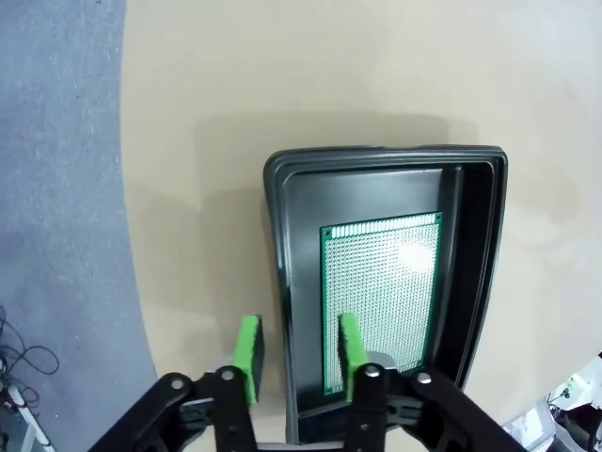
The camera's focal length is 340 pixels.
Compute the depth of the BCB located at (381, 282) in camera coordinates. 20.2 cm.
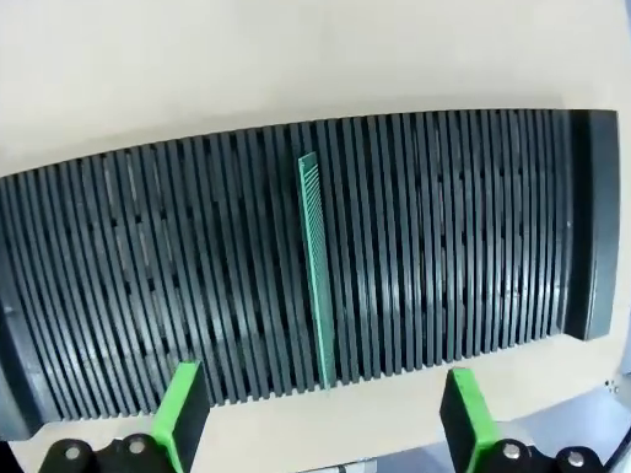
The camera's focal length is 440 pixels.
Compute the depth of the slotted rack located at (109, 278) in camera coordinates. 25.2 cm.
